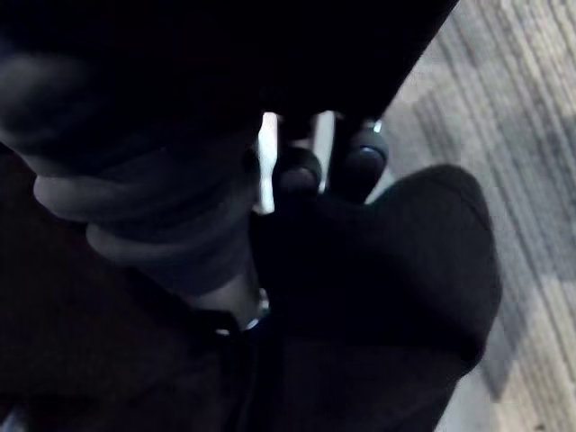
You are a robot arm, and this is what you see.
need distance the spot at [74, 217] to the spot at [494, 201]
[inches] 13.8 inches
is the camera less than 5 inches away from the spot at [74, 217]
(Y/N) Y
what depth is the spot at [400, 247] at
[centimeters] 7.8 centimeters
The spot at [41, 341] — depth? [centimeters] 6.4 centimeters
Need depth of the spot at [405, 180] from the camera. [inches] 3.9 inches
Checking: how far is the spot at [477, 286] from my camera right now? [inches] 3.1 inches
